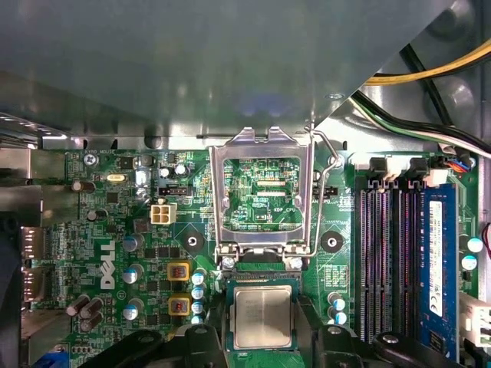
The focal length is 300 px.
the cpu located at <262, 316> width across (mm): 28
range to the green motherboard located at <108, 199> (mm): 166
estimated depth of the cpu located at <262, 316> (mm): 155
